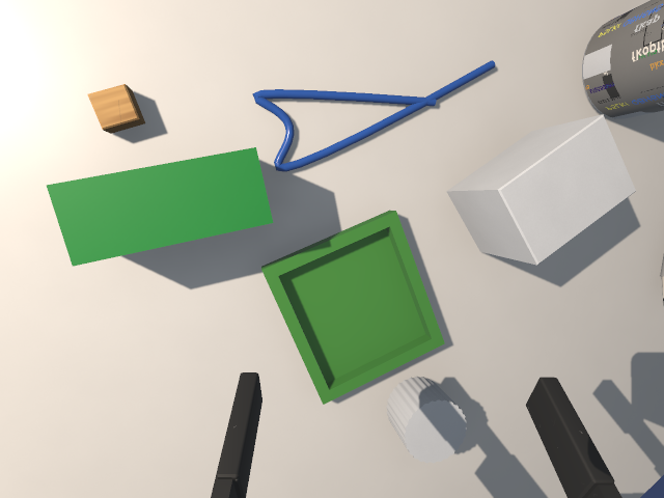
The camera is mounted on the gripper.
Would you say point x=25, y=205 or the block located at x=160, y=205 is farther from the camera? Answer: point x=25, y=205
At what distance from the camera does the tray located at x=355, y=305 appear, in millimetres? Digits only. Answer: 246
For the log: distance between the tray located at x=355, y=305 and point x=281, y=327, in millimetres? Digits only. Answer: 49
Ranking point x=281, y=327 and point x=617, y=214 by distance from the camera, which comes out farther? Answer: point x=617, y=214
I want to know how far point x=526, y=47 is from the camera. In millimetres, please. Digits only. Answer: 251
